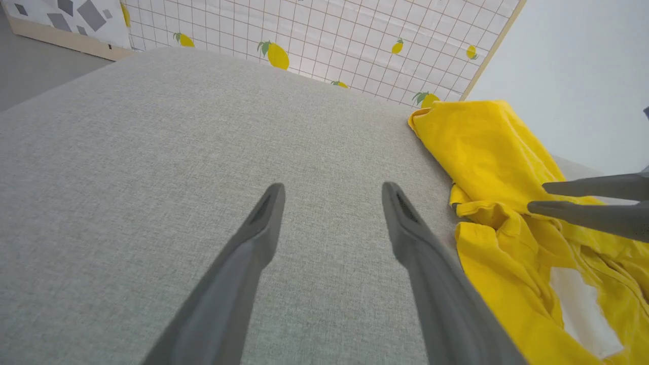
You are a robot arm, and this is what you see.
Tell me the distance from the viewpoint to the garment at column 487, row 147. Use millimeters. 241 mm
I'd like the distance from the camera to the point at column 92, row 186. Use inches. 7 in
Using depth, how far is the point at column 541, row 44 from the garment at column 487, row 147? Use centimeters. 100 cm
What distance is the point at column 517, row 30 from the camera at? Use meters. 0.85 m
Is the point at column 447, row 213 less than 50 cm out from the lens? yes
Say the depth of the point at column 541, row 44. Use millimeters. 872 mm
